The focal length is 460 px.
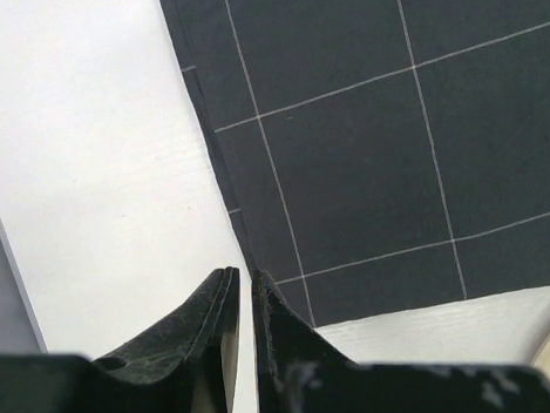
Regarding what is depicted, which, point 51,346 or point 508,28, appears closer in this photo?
point 508,28

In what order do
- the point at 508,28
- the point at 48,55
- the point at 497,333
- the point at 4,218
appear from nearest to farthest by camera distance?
the point at 508,28
the point at 497,333
the point at 48,55
the point at 4,218

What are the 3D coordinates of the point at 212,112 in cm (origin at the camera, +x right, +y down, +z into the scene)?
(-3.7, -5.6, 27.3)

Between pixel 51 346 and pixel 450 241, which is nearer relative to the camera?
pixel 450 241

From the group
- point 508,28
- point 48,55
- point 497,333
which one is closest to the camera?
point 508,28

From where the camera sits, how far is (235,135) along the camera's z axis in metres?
0.27

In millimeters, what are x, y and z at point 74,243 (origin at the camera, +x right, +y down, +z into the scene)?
(-138, 25, 309)

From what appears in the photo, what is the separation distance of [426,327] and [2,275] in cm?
31.9

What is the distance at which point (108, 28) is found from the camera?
282mm

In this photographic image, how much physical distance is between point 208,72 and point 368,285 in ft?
0.52

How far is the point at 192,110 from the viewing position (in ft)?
0.92

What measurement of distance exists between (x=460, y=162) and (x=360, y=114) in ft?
0.20

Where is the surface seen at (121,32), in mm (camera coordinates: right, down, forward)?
(-94, -106, 280)

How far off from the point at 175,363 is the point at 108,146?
0.25m

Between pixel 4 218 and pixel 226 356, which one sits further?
pixel 4 218

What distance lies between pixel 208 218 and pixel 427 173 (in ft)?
0.43

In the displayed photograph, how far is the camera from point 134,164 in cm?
29.2

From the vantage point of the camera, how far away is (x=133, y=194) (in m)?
0.29

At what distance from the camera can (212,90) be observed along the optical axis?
272 mm

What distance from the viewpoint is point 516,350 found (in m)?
0.26

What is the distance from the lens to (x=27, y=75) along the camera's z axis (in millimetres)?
297

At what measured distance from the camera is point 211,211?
286 mm

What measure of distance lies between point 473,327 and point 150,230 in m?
0.21
